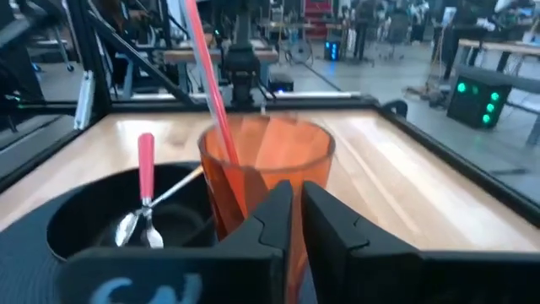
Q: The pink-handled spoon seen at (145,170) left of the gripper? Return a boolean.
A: true
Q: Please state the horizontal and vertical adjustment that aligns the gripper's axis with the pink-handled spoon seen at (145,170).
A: left 15.8 centimeters / down 7.9 centimeters
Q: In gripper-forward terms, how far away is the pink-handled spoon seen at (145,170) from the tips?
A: 19.8 centimeters
